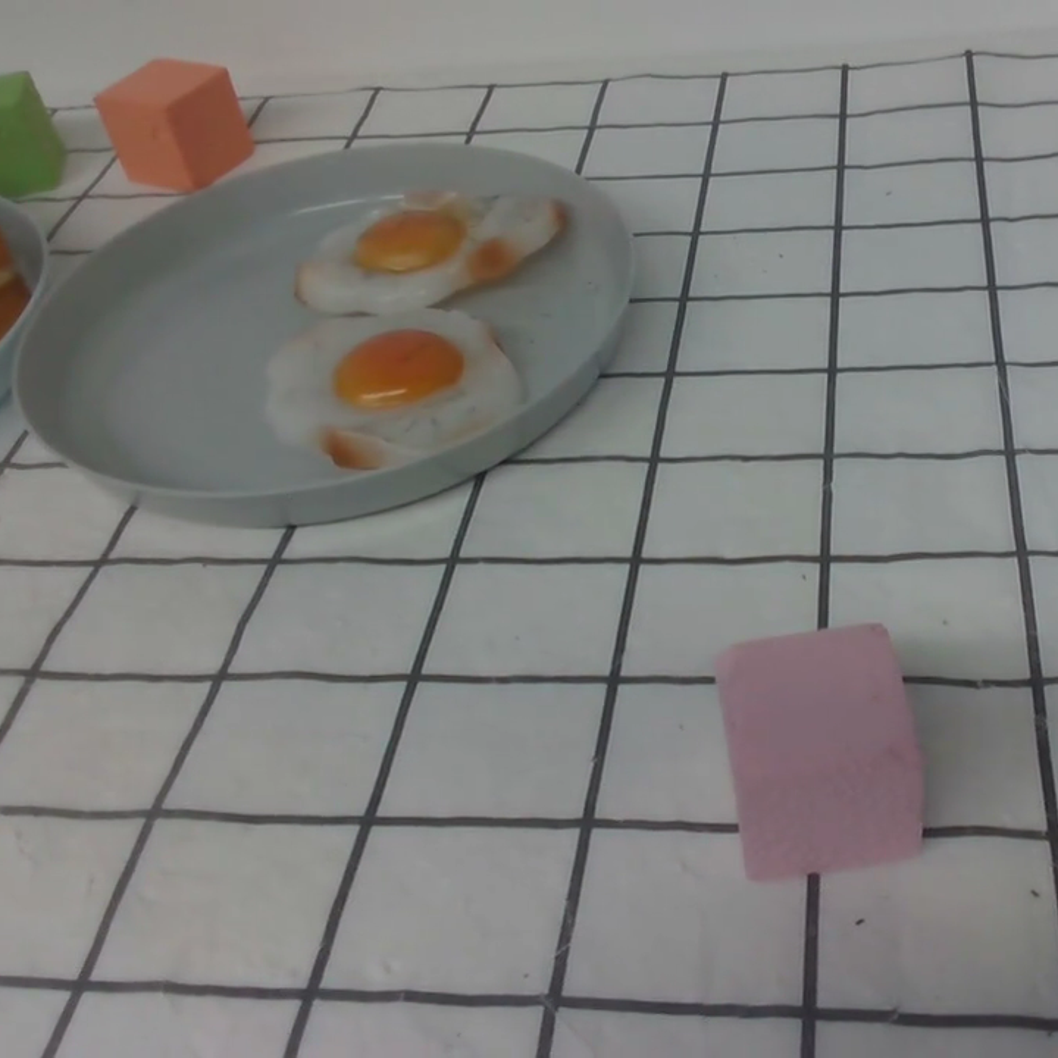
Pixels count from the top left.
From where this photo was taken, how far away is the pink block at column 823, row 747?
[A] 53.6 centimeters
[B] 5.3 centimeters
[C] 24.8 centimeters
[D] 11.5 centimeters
C
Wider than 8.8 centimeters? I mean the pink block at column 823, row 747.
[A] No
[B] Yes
A
